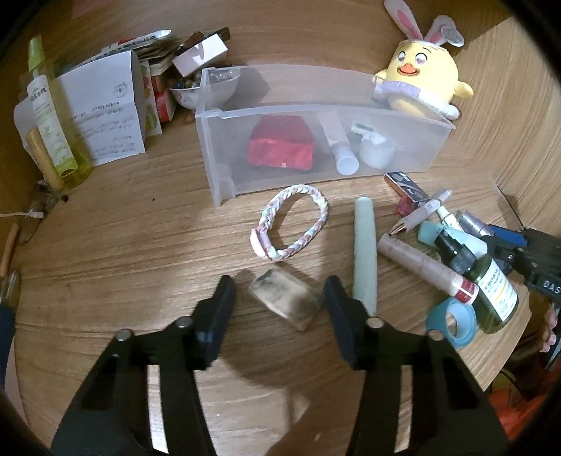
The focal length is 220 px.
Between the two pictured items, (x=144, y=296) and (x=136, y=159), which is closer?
(x=144, y=296)

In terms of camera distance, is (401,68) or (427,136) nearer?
(427,136)

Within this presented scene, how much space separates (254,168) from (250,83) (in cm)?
15.4

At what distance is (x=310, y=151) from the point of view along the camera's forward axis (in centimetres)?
15.4

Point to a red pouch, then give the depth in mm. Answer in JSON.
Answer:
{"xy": [280, 147], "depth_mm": 144}

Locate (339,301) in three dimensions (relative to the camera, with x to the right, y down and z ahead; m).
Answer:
(0.027, 0.034, 0.092)

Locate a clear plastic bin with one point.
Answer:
(403,116)

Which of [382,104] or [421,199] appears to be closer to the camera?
[421,199]

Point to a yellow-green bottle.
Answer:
(48,116)

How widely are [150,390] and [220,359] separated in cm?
5.2

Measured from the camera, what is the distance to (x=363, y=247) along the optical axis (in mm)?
133

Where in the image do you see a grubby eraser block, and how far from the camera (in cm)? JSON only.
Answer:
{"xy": [286, 303], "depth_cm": 11.4}

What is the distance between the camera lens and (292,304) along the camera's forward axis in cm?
11.3

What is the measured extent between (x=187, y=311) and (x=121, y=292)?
5.4 cm

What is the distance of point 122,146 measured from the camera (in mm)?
199

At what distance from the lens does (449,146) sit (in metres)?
0.288

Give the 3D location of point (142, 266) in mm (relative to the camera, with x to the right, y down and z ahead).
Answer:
(-98, 28, 130)

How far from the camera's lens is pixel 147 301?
0.115m

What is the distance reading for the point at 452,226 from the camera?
152 millimetres

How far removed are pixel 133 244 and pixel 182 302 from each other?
66mm

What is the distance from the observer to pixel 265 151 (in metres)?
0.142

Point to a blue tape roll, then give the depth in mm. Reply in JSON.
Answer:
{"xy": [452, 321], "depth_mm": 111}

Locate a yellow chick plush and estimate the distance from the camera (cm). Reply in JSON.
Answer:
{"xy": [420, 84], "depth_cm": 24.0}
